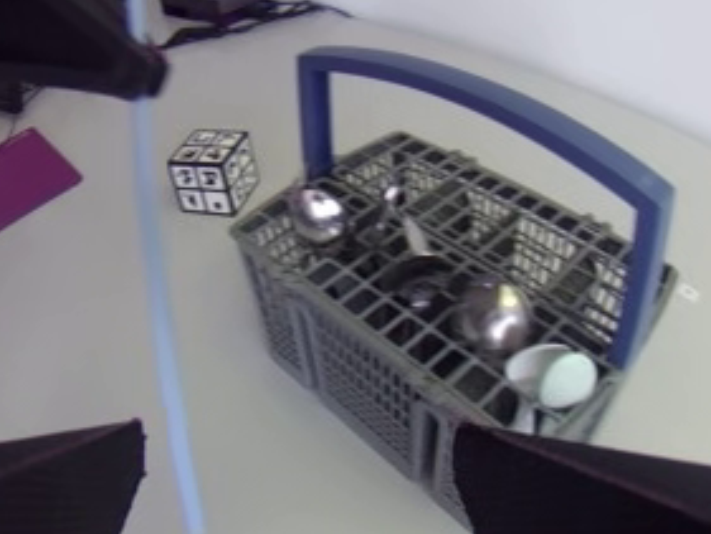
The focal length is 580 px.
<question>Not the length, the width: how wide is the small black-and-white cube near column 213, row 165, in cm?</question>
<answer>8.4 cm</answer>
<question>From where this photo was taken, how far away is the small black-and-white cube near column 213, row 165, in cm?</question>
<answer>51.0 cm</answer>
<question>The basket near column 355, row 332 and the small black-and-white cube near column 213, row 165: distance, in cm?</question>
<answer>29.4 cm</answer>
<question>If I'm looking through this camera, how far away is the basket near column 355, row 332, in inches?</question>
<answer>10.6 in</answer>
